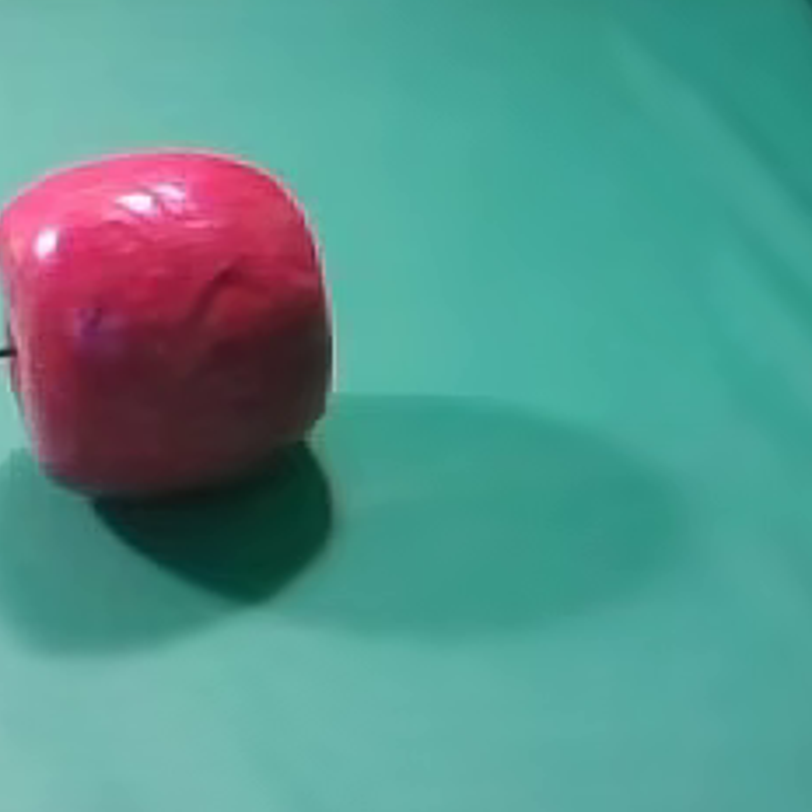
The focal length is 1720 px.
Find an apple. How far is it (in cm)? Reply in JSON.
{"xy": [166, 351], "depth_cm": 35.0}
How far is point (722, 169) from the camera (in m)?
0.52
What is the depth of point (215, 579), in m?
0.38
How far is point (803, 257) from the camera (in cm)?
47.7
